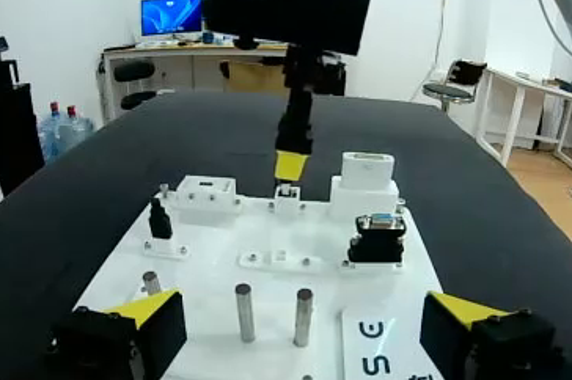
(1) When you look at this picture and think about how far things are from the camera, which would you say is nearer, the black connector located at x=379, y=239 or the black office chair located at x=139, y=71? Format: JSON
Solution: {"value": "black connector"}
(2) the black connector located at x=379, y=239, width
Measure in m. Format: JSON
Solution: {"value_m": 0.034}
